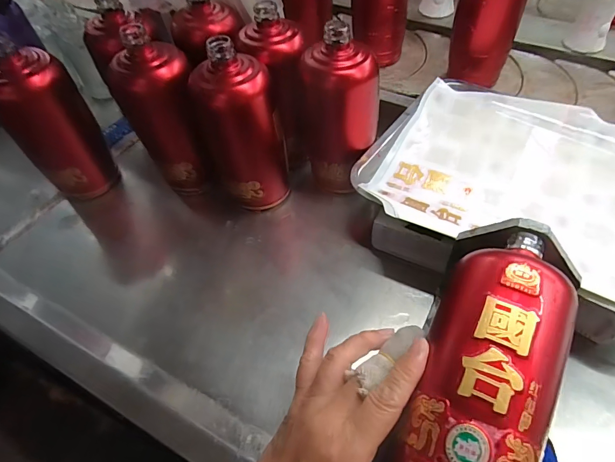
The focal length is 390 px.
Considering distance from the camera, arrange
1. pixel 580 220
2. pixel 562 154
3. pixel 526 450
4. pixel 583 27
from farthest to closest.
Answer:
pixel 583 27 → pixel 562 154 → pixel 580 220 → pixel 526 450

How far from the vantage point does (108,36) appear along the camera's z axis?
1.535ft

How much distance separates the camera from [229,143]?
43.9cm

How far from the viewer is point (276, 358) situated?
0.368m

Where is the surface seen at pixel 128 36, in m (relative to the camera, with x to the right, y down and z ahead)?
(-0.177, -0.193, 0.403)

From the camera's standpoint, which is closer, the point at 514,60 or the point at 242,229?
the point at 242,229

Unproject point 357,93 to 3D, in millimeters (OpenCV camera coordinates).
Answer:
(53, -142, 396)

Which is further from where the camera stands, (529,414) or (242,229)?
(242,229)

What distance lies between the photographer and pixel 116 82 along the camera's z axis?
0.430m

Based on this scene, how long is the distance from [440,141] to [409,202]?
12.1cm

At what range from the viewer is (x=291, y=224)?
474mm

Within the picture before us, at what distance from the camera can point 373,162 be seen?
43.0 cm

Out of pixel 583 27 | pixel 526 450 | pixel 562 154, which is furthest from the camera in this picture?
pixel 583 27

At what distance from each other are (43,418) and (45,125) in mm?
370

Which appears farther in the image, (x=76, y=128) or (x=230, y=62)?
(x=76, y=128)

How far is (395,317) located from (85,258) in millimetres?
381

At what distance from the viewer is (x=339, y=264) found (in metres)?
0.426

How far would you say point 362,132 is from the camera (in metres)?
0.428

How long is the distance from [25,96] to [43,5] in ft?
1.195

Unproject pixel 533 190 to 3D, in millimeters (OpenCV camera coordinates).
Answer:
(249, -44, 403)

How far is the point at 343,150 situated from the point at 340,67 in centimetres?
9.0

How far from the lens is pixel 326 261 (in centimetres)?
43.1

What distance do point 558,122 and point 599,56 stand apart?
24.7 centimetres
